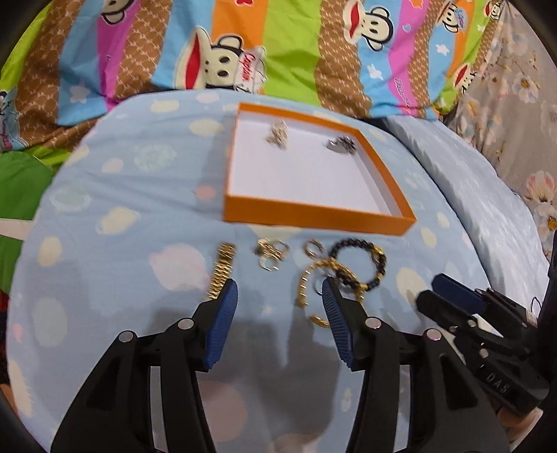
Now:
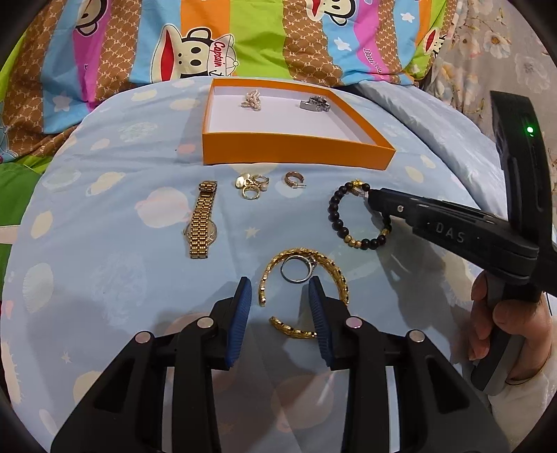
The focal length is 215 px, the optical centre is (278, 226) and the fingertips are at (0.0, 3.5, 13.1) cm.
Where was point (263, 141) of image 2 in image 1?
[289, 208]
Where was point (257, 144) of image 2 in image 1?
[279, 210]
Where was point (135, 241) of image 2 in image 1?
[150, 302]
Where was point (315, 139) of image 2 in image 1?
[338, 210]
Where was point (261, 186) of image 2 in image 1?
[281, 255]
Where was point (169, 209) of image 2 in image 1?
[185, 270]
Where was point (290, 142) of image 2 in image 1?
[313, 211]
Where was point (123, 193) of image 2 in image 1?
[137, 242]
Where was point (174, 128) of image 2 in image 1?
[194, 161]
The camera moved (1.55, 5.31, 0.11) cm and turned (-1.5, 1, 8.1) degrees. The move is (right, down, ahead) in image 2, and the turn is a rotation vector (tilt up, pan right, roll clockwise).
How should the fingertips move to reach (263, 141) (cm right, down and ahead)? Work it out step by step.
In image 1: (289, 208)
Lens distortion: too large to triangulate
Depth by eye ≈ 17.4 cm
Right of the camera ≈ -1.3 cm
Down from the camera ≈ -7.3 cm
Offset = (right, down, depth) - fingertips = (-1.3, -7.3, 17.4) - (0.0, 3.5, 13.1) = (-1.3, -10.8, 4.3) cm
Between the fingers? no
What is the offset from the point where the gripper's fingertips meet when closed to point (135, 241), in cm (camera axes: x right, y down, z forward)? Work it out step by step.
In image 1: (150, 302)
Lens distortion: too large to triangulate
Depth by eye ≈ 12.8 cm
Right of the camera ≈ -10.2 cm
Down from the camera ≈ 1.1 cm
Offset = (right, down, depth) - fingertips = (-10.2, 1.1, 12.8) - (0.0, 3.5, 13.1) = (-10.2, -2.4, -0.3) cm
Between the fingers? no
